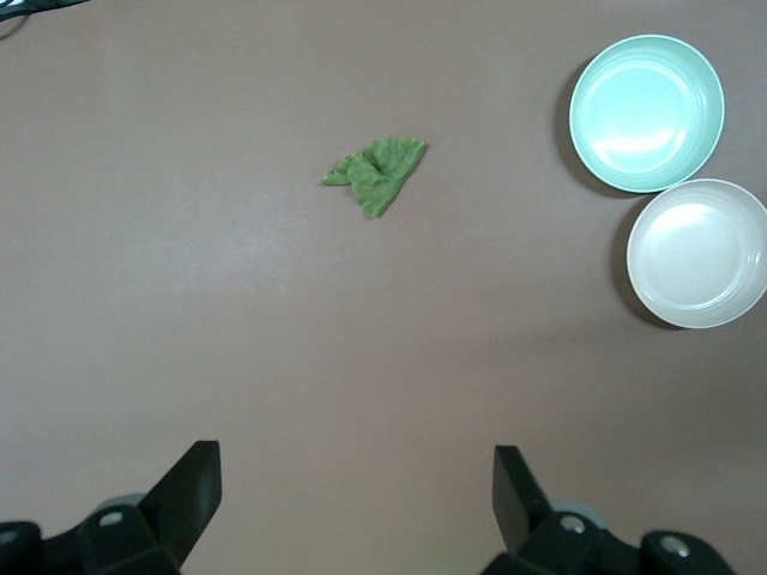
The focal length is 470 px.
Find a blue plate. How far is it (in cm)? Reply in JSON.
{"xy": [648, 98], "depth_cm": 61.3}
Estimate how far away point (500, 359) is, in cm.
65.2
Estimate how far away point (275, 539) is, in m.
0.68
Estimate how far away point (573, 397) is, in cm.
65.4
